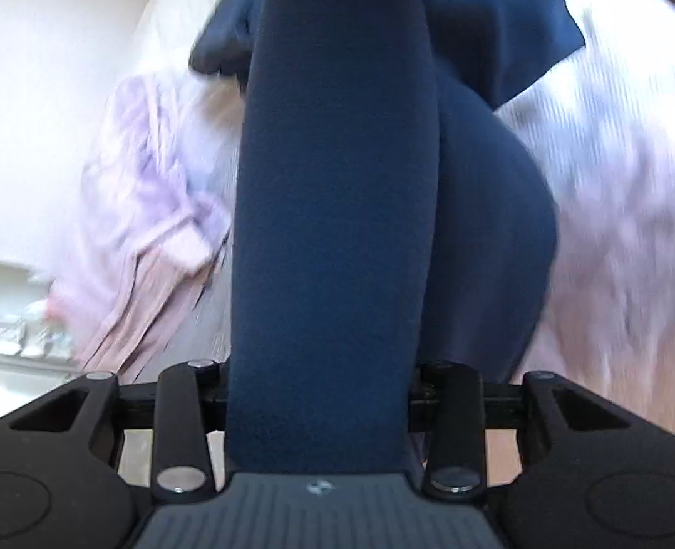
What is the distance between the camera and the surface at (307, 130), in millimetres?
The surface at (307, 130) is at a depth of 97 millimetres.
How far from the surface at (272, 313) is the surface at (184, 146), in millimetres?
A straight line from the surface at (184, 146) to the surface at (272, 313) would be 941 millimetres long.
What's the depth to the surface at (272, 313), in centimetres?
The surface at (272, 313) has a depth from the camera of 9.9 centimetres.
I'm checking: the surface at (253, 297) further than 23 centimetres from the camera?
no
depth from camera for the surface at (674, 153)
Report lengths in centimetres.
The surface at (674, 153) is at a depth of 27.9 centimetres.
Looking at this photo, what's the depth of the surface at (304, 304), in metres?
The distance between the lens and the surface at (304, 304) is 0.098 metres.
